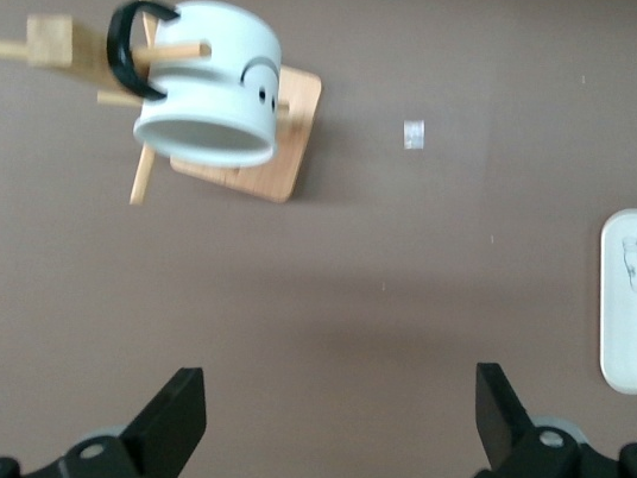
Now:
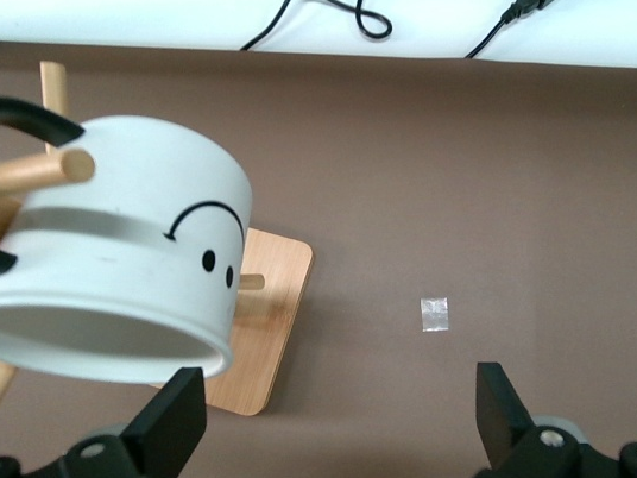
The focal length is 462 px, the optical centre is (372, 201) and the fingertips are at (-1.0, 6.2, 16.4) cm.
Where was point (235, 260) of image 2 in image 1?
[275, 95]
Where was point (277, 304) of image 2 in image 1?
[296, 124]
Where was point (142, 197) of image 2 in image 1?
[223, 57]
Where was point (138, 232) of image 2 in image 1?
[226, 79]
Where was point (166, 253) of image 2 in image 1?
[241, 91]
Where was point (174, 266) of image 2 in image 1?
[245, 99]
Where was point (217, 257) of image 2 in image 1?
[266, 94]
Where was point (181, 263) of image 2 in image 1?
[248, 97]
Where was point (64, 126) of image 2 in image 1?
[170, 11]
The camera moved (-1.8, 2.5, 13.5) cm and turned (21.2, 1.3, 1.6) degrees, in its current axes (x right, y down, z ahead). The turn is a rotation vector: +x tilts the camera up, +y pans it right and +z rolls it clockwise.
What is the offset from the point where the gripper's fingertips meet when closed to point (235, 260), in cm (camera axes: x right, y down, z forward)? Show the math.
Same point in image 1: (275, 95)
Lens distortion: small
Corrected for the turn = (275, 95) rotated by (-21.2, -1.3, -1.6) degrees = (265, 271)
Parallax in x = 265 - 235 = 30 px
Pixels from centre = 265 - 372 = -107 px
Depth = (focal length * move right - pixels from centre * move ahead) / parallax = (462 * (-1.8) - (-107) * 13.5) / 30 = (-831.6 - (-1444.5)) / 30 = 612.9 / 30 = 20.4 cm
Right of the camera = (x - centre x) * depth / focal length = (235 - 372) * 20.4 / 462 = -6.0 cm
Down from the camera = (y - centre y) * depth / focal length = (260 - 201) * 20.4 / 462 = 2.6 cm
Offset = (right, down, depth) - fingertips = (-6.0, 2.6, 20.4) - (-1.0, 6.2, 16.4) = (-5.0, -3.6, 4.0) cm
Between the fingers? no
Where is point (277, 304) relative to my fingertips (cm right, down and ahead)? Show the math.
Same point in image 1: (296, 124)
Lens distortion: small
Corrected for the turn = (296, 124) rotated by (-21.2, -1.3, -1.6) degrees = (285, 299)
Parallax in x = 285 - 277 = 8 px, too small to triangulate
Depth ≈ 42.1 cm
Right of the camera = (x - centre x) * depth / focal length = (277 - 372) * 42.1 / 462 = -8.7 cm
Down from the camera = (y - centre y) * depth / focal length = (304 - 201) * 42.1 / 462 = 9.4 cm
Offset = (right, down, depth) - fingertips = (-8.7, 9.4, 42.1) - (-1.0, 6.2, 16.4) = (-7.7, 3.2, 25.7) cm
Between the fingers? no
